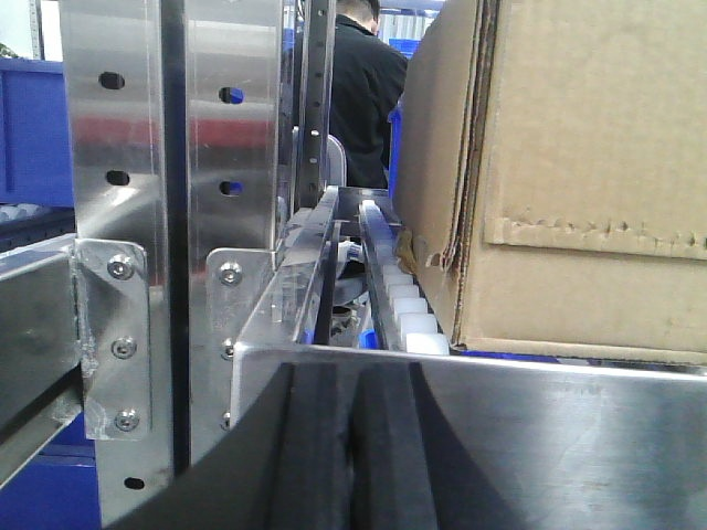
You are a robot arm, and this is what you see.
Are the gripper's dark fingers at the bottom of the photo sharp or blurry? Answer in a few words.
Blurry and out of focus
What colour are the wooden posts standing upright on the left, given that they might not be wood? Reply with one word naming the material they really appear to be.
Metal
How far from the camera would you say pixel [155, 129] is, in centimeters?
27.4
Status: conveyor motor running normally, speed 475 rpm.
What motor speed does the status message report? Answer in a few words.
475 rpm
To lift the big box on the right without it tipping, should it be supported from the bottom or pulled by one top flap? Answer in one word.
Bottom
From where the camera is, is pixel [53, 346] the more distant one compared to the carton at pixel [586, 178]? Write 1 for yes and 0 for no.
1
